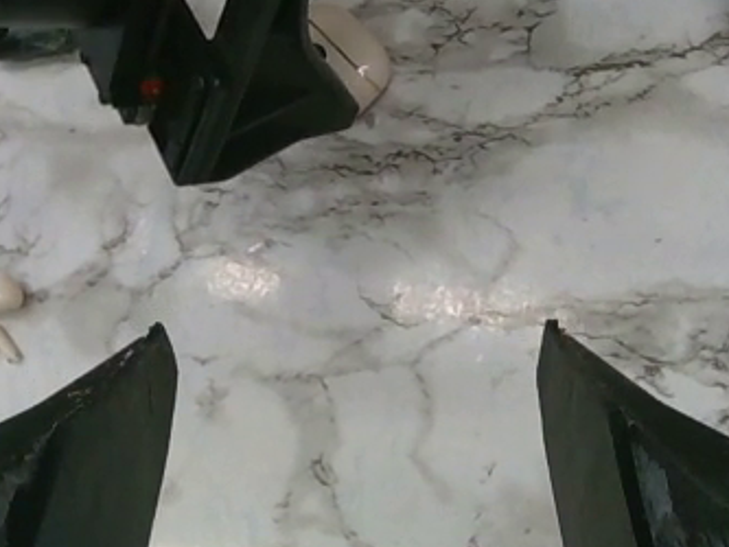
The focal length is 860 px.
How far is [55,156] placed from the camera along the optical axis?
0.440 meters

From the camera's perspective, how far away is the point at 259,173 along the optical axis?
394 millimetres

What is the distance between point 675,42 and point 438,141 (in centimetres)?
10.3

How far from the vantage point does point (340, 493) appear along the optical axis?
35.2 cm

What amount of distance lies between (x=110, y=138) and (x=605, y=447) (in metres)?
0.371

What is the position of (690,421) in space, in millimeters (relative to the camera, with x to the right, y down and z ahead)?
(39, 18, 102)

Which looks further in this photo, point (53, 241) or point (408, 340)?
point (53, 241)

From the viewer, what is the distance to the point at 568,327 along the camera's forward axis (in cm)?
33.1

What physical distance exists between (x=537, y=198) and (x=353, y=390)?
0.109m

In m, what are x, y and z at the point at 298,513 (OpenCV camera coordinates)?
(-0.027, 0.098, 0.357)

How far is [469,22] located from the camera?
36.9 centimetres

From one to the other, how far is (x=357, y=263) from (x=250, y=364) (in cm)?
6.5

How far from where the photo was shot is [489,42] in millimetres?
364

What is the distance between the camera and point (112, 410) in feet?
0.386

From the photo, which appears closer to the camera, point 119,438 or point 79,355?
point 119,438

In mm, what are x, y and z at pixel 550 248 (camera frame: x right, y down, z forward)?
(74, -10, 339)

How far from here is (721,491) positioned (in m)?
0.080

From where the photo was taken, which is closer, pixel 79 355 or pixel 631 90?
pixel 631 90

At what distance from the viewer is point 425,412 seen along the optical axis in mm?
345

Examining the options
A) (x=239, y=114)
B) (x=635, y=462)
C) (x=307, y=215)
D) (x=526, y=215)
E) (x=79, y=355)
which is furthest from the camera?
(x=79, y=355)

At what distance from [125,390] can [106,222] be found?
12.36 inches

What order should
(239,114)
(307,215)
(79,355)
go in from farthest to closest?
(79,355) > (307,215) > (239,114)

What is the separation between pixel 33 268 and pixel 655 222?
29.6cm
